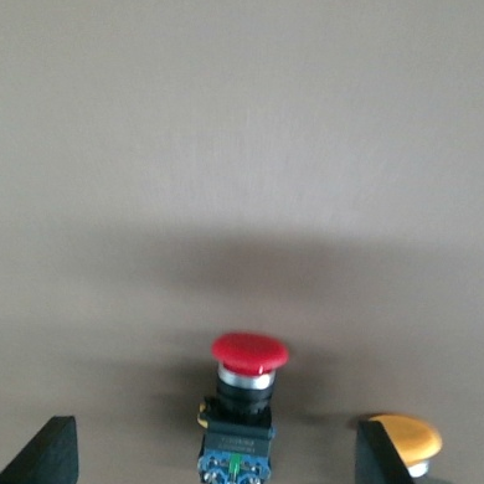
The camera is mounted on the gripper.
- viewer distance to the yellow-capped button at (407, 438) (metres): 0.227
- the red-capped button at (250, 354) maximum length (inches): 1.4
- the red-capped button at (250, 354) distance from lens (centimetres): 21.6
